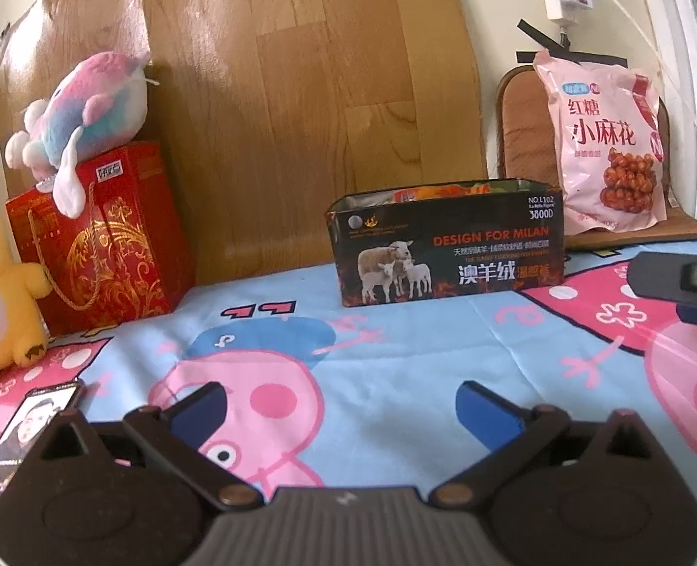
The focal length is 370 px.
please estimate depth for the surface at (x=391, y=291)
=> I'd estimate 30.7 centimetres.
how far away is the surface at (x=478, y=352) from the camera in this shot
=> Somewhere near 22.1 centimetres.
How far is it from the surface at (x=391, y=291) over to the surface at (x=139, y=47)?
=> Somewhere around 46.3 centimetres.
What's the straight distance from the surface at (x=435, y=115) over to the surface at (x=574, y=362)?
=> Just about 35.1 centimetres.
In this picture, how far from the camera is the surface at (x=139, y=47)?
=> About 36.1 centimetres from the camera.
